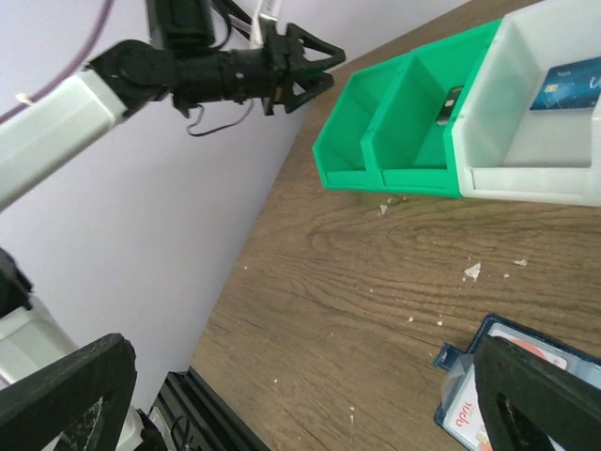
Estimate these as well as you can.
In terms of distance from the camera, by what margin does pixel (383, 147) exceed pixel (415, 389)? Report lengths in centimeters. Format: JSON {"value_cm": 11}
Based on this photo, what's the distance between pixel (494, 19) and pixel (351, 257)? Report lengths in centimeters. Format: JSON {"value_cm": 39}
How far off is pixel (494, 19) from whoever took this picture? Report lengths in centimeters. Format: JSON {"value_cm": 50}
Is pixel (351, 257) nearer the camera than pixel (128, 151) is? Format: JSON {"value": true}
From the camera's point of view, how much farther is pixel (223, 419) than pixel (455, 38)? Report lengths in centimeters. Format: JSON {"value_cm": 12}
